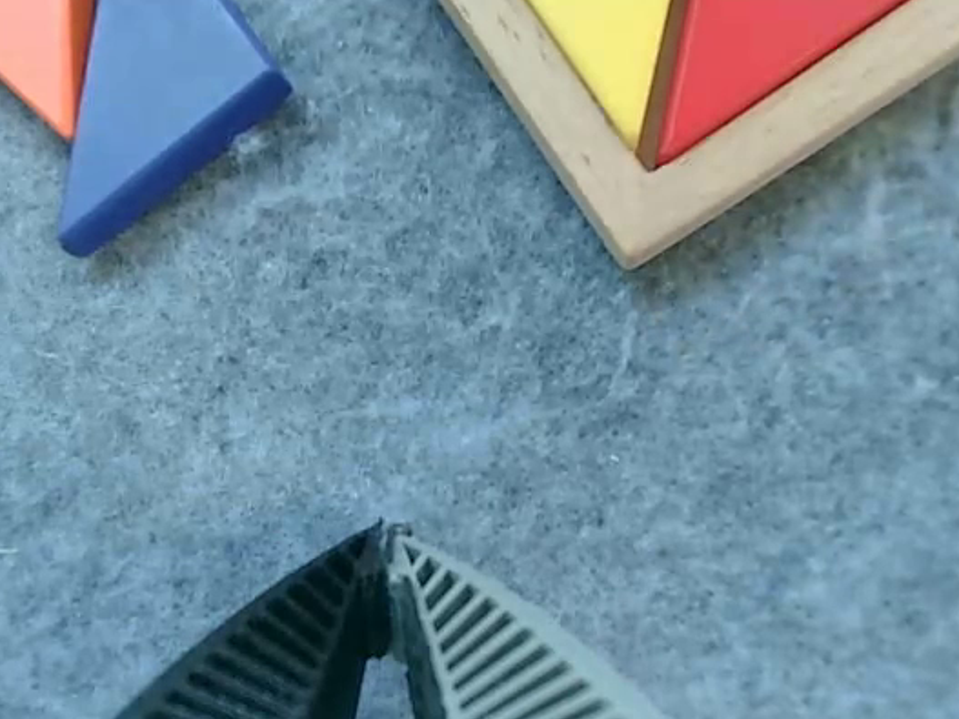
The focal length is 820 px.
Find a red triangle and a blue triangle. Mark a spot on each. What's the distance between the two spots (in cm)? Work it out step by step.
Red triangle: pixel (747, 40), depth ≈ 11.9 cm
Blue triangle: pixel (181, 77), depth ≈ 13.4 cm
Difference across the image ≈ 8.6 cm
Depth difference = 13.4 − 11.9 = 1.5 cm
Total distance = √(difference across the image² + depth difference²) = √(8.6² + 1.5²) = 8.7 cm
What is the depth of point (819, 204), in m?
0.125
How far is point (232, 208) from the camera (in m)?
0.140
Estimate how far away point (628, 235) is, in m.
0.121
